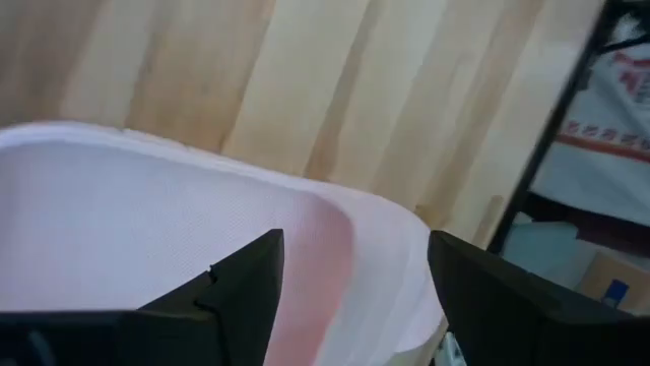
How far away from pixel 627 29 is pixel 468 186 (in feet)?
0.55

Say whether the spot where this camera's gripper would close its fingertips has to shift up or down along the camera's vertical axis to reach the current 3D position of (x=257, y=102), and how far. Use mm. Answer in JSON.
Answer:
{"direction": "up", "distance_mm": 60}

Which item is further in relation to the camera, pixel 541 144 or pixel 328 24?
pixel 541 144

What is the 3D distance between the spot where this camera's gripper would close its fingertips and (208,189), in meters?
0.09

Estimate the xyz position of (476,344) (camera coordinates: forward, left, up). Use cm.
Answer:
(7.8, -3.6, -3.8)

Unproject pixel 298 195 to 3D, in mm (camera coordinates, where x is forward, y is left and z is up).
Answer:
(173, 16, -5)

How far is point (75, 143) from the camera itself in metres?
0.13

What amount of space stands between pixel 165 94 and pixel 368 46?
0.341 ft

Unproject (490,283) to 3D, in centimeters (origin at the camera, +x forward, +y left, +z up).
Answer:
(7.2, -3.6, -2.1)

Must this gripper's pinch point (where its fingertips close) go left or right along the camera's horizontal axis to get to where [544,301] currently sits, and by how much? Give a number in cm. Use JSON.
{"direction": "right", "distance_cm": 3.0}

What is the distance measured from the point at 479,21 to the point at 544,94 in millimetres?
97

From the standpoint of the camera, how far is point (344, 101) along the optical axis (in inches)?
7.11

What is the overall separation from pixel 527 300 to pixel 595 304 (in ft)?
0.04

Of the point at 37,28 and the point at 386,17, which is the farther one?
the point at 386,17

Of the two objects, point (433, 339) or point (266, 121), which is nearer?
point (266, 121)

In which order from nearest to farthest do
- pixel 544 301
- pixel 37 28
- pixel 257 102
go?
1. pixel 544 301
2. pixel 37 28
3. pixel 257 102

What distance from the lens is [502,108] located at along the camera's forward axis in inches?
9.38

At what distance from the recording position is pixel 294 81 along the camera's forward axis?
164 millimetres

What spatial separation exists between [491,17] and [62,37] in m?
0.22

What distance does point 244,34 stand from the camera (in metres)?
0.15

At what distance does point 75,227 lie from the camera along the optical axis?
142mm

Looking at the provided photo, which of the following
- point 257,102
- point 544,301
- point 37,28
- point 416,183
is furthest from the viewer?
point 416,183

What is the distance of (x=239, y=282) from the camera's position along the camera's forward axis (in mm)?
68

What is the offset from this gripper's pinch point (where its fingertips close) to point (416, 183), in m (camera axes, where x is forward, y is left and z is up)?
(0.117, -0.051, 0.021)

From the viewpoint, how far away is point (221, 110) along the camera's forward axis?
0.504 feet

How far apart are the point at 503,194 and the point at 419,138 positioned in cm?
11.5

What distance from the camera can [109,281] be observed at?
155mm
